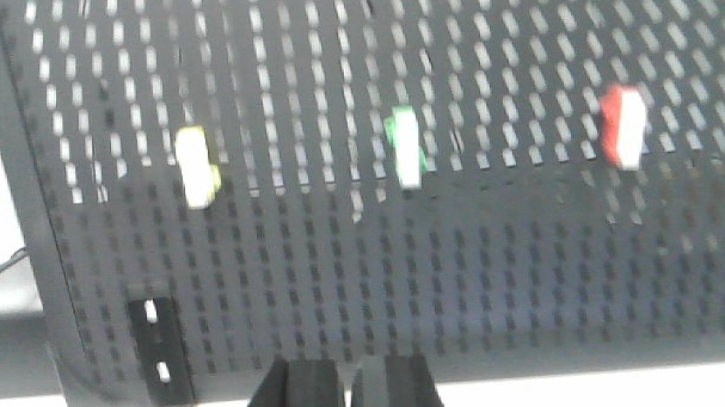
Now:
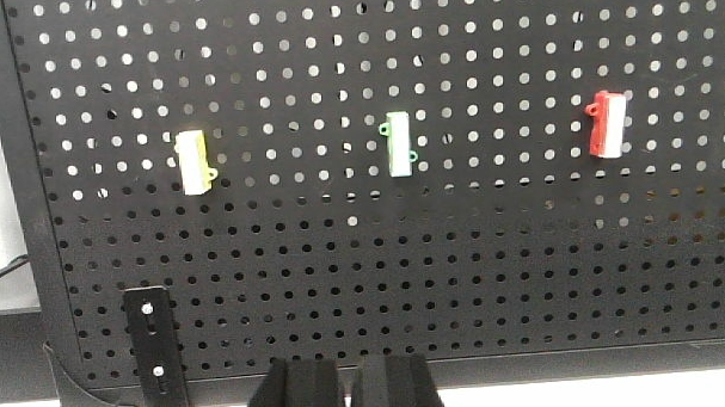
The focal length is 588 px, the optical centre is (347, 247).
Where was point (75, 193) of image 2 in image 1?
[75, 197]
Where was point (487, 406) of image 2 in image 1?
[493, 406]
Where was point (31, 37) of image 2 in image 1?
[23, 38]
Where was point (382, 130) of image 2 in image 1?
[390, 134]
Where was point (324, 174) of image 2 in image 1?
[329, 178]
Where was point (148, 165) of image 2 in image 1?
[149, 169]
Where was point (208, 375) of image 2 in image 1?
[214, 372]
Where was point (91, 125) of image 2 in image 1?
[89, 129]
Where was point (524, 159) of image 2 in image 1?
[536, 159]
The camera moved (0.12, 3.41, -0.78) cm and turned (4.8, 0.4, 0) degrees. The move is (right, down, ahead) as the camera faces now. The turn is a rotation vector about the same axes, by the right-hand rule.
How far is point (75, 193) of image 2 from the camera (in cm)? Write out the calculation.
In image 1: (75, 197)
Lens distortion: small
Without the rotation = (75, 197) rotated by (-4.8, -0.4, 0) degrees = (71, 246)
Shift in y = 246 - 193 = 53 px
Pixels from centre = 246 - 247 = -1 px
Depth = (focal length * move down - pixels from centre * move ahead) / shift = (588 * 3.41 - (-1) * (-0.78)) / 53 = (2005.08 - 0.78) / 53 = 2004.3 / 53 = 37.8 cm
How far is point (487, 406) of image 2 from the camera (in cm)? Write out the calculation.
In image 1: (493, 406)
Lens distortion: small
Without the rotation = (493, 406) rotated by (-4.8, -0.4, 0) degrees = (492, 460)
Shift in y = 460 - 406 = 54 px
Pixels from centre = 460 - 247 = 213 px
Depth = (focal length * move down - pixels from centre * move ahead) / shift = (588 * 3.41 - 213 * (-0.78)) / 54 = (2005.08 - (-166.14)) / 54 = 2171.22 / 54 = 40.2 cm
